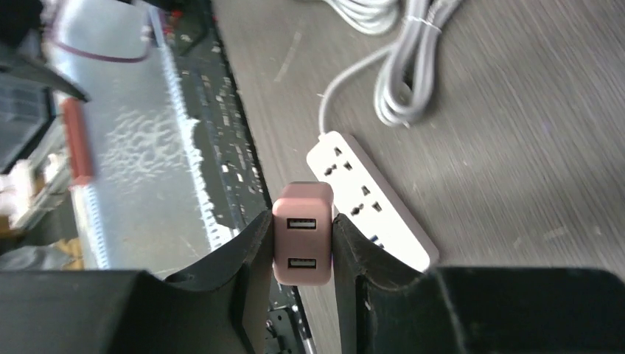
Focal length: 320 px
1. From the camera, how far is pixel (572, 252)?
23.8 centimetres
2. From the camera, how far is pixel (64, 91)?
20.3 centimetres
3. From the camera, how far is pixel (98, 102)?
69.5 centimetres
